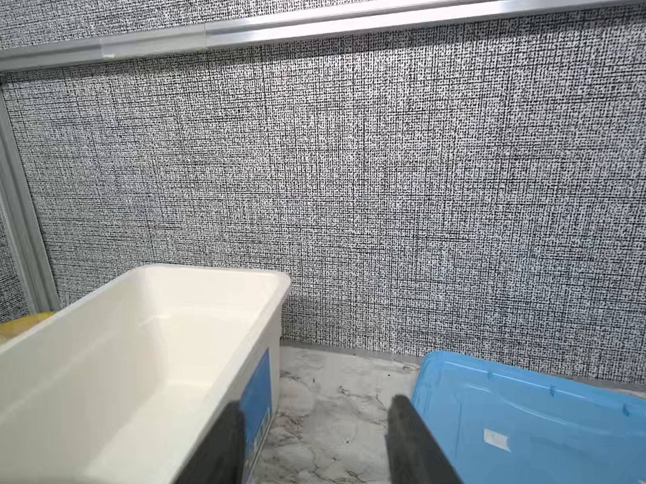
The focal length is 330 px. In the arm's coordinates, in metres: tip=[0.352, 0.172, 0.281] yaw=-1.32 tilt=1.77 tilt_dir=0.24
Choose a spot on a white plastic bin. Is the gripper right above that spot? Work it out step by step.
White plastic bin: at (50, 444)
Going straight down, the gripper lands: below the image
Error right in the image ≈ -0.276 m
Error up in the image ≈ 0.197 m
Image right, in the arm's axes = (cos(yaw), sin(yaw)) = (cos(-1.32), sin(-1.32)) = (0.248, -0.969)
Image up, in the arm's axes = (-sin(yaw), cos(yaw)) = (0.969, 0.248)
Move = error right * image right + error up * image up = -0.276 * (0.248, -0.969) + 0.197 * (0.969, 0.248) = (0.122, 0.316) m
New position = tip + move = (0.352, 0.172) + (0.122, 0.316) = (0.474, 0.488) m
Distance to move = sqrt(0.122^2 + 0.316^2) = 0.339 m
Lined up (within 0.02 m)? 0.339 >= 0.02, so no
